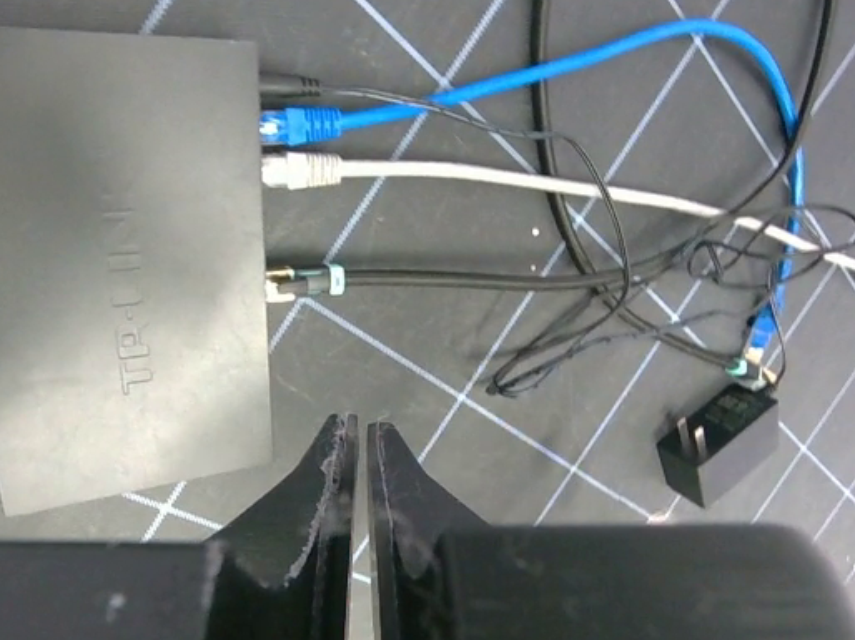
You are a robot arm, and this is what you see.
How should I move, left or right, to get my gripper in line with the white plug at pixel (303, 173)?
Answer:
left
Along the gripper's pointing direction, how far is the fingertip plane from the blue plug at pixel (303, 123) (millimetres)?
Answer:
135
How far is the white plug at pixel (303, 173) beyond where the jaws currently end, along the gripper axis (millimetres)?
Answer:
125
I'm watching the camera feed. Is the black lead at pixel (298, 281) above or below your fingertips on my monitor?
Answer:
above
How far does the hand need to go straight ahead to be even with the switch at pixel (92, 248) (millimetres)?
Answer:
81
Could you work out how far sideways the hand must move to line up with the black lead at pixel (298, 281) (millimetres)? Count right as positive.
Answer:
-25
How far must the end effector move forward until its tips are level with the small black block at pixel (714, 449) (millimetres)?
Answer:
126
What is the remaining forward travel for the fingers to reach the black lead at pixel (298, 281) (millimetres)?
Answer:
99
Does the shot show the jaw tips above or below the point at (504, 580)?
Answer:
above
